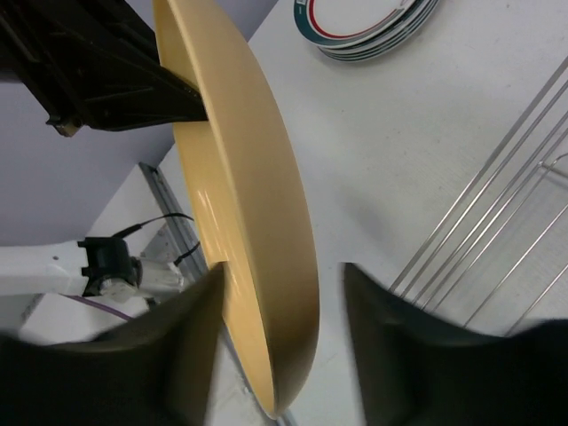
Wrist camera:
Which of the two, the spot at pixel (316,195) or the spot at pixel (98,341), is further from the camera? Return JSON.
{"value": "spot at pixel (316,195)"}

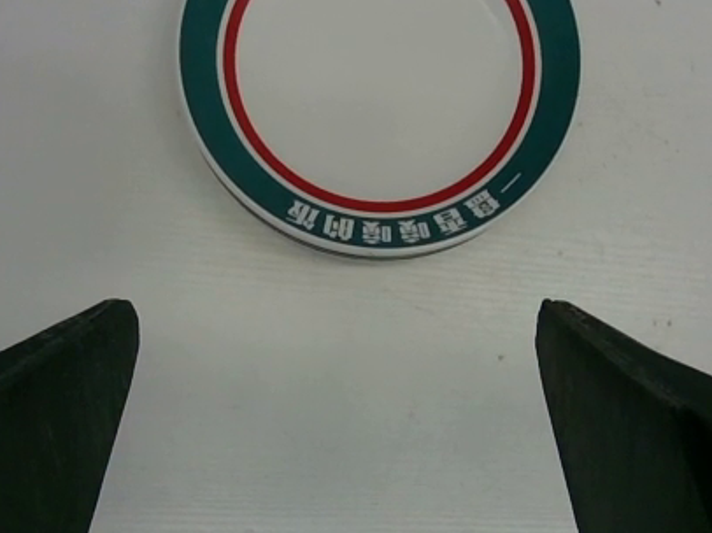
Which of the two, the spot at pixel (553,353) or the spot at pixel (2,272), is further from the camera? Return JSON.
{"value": "spot at pixel (2,272)"}

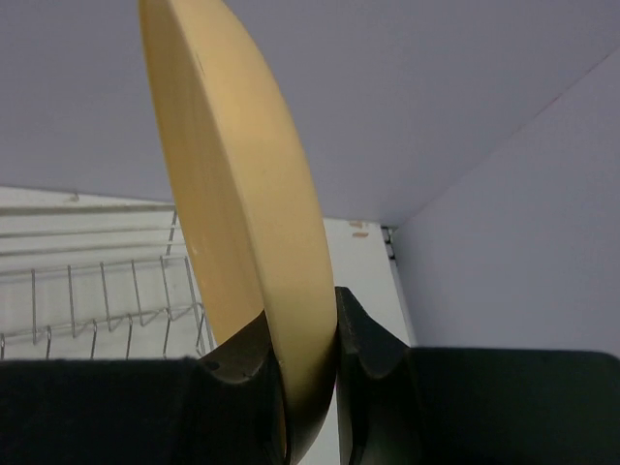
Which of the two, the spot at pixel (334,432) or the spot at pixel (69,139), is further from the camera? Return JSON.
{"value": "spot at pixel (334,432)"}

